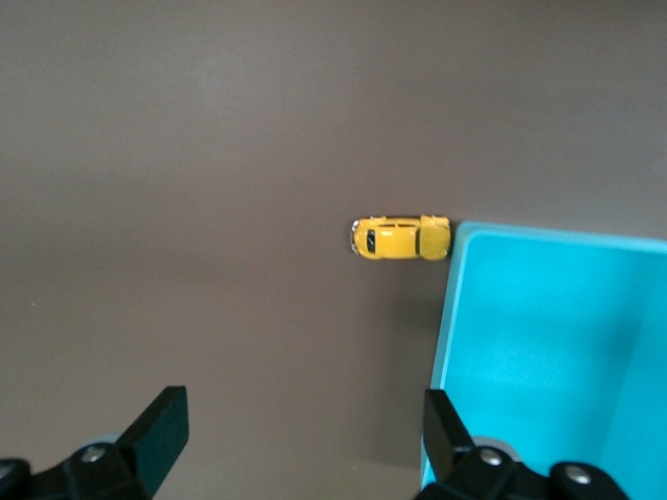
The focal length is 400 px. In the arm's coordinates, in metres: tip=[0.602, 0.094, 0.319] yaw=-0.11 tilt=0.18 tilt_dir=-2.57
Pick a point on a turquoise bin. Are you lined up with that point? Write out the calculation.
Turquoise bin: pixel (549, 365)
Where the gripper would land: (360, 245)
Offset right in the image ≈ 0.226 m
Offset up in the image ≈ -0.147 m
Image right, in the arm's axes = (cos(yaw), sin(yaw)) = (cos(-0.11), sin(-0.11)) = (0.994, -0.110)
Image up, in the arm's axes = (-sin(yaw), cos(yaw)) = (0.110, 0.994)
Move = offset right × image right + offset up × image up = 0.226 × (0.994, -0.110) + (-0.147) × (0.110, 0.994) = (0.208, -0.171) m
Target = tip + move = (0.602, 0.094) + (0.208, -0.171) = (0.810, -0.077) m
Distance to move = √(0.208² + (-0.171)²) = 0.269 m
Lined up (within 0.02 m)? 0.269 ≥ 0.02, so no
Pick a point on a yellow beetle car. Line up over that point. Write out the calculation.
Yellow beetle car: pixel (422, 236)
Where the gripper would land: (360, 245)
Offset right in the image ≈ 0.068 m
Offset up in the image ≈ 0.012 m
Image right, in the arm's axes = (cos(yaw), sin(yaw)) = (cos(-0.11), sin(-0.11)) = (0.994, -0.110)
Image up, in the arm's axes = (-sin(yaw), cos(yaw)) = (0.110, 0.994)
Move = offset right × image right + offset up × image up = 0.068 × (0.994, -0.110) + 0.012 × (0.110, 0.994) = (0.069, 0.004) m
Target = tip + move = (0.602, 0.094) + (0.069, 0.004) = (0.671, 0.098) m
Distance to move = √(0.069² + 0.004²) = 0.069 m
Already lined up (within 0.02 m)? 0.069 ≥ 0.02, so no
